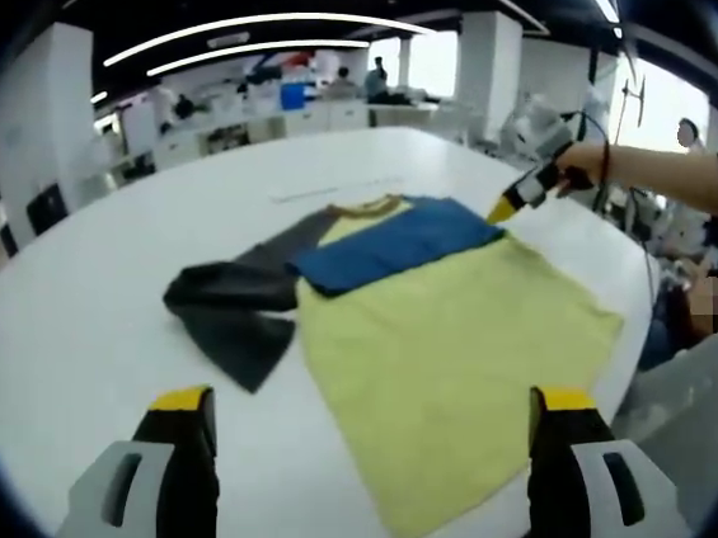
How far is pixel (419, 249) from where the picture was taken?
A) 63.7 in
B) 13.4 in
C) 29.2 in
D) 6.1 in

B

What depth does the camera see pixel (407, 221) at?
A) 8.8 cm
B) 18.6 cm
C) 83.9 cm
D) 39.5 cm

D

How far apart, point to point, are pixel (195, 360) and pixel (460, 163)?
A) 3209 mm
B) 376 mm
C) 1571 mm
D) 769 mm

D

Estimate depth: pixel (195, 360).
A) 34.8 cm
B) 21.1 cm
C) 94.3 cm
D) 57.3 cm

B

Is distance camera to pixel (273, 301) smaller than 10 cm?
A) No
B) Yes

A

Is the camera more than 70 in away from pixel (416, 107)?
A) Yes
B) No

A

